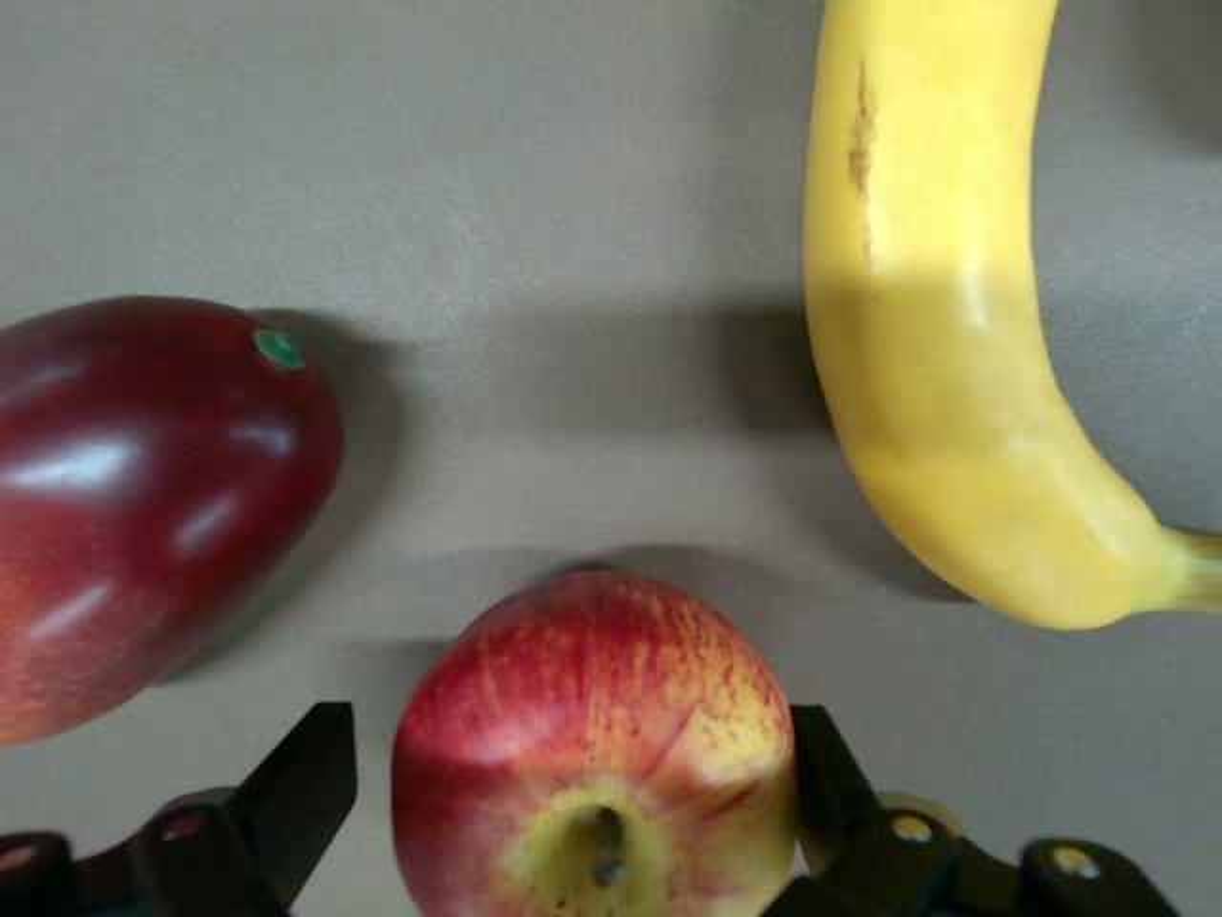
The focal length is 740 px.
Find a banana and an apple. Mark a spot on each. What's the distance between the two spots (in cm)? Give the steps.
Banana: at (969, 449), depth ≈ 13.0 cm
Apple: at (592, 763), depth ≈ 11.3 cm
Difference in the image plane ≈ 8.2 cm
Depth difference = 13.0 − 11.3 = 1.7 cm
Distance = √(difference in the image plane² + depth difference²) = √(8.2² + 1.7²) = 8.4 cm
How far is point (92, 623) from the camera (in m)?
0.128
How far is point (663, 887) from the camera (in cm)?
11.6
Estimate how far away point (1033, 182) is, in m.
0.156
